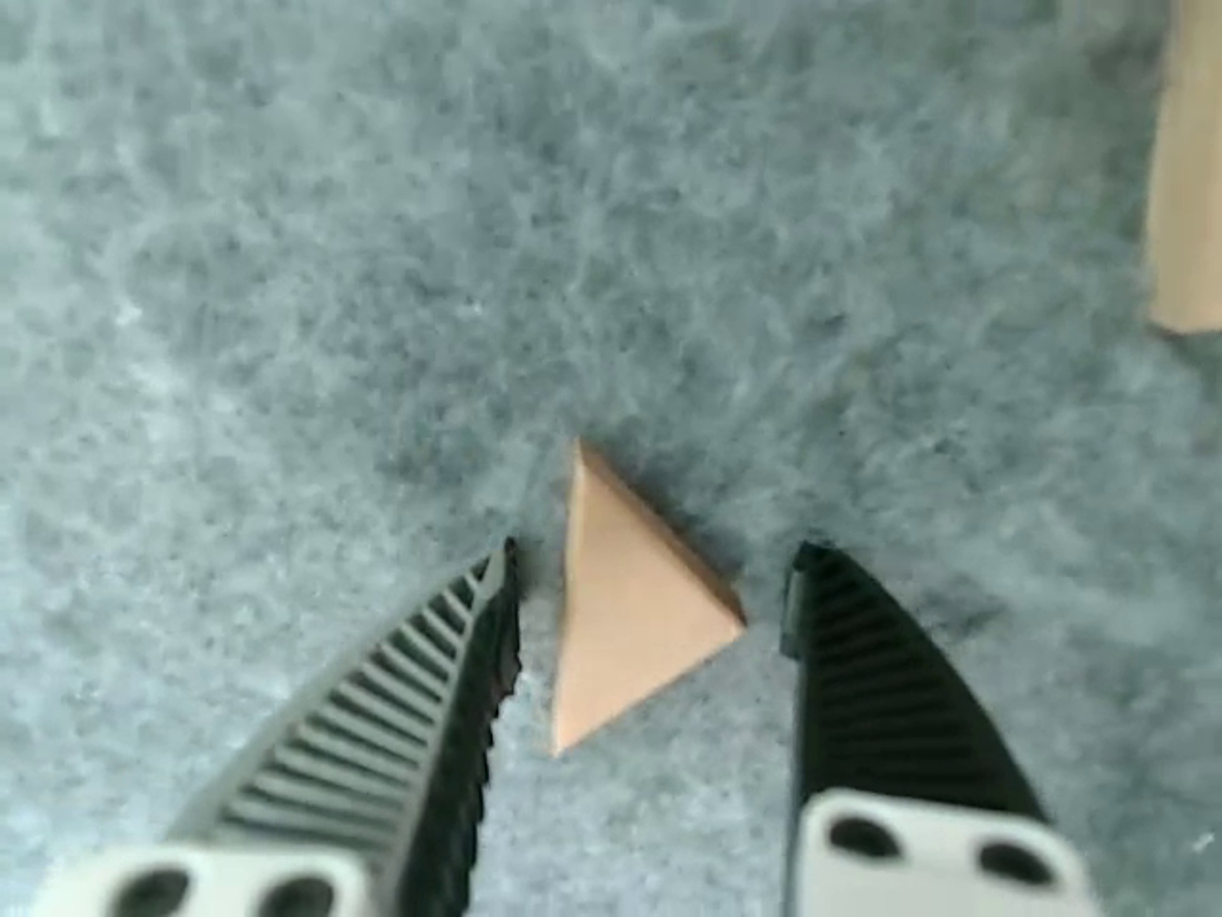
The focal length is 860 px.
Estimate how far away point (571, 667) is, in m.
0.122
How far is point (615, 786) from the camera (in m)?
0.138
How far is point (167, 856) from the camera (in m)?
0.072
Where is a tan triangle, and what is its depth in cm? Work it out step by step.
Pixel: (652, 612)
Opposite edges: (566, 597), (739, 611)
Size in the image = √((739 - 566)² + (611 - 597)²) = 174 px
Physical size ≈ 2.4 cm
Distance = focal length × physical size / size in the image = 860 × 2.4 / 174 = 11.9 cm
